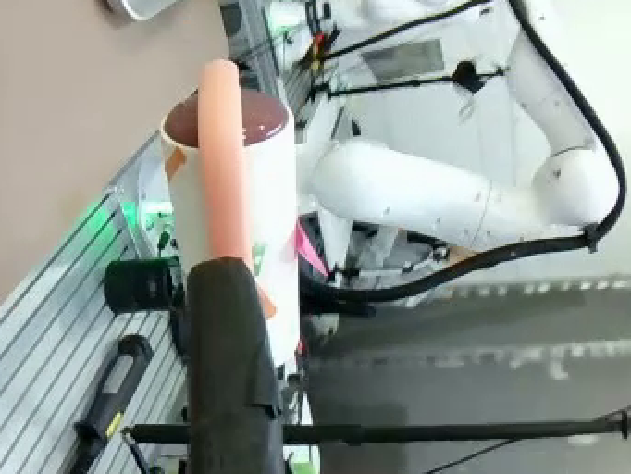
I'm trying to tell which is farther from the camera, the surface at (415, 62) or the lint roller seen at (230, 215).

surface at (415, 62)

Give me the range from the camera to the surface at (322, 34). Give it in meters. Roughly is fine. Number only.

2.19

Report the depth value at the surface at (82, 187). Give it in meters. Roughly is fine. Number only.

0.62

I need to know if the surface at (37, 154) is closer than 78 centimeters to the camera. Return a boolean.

true

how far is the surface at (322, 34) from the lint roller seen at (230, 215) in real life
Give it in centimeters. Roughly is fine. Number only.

213

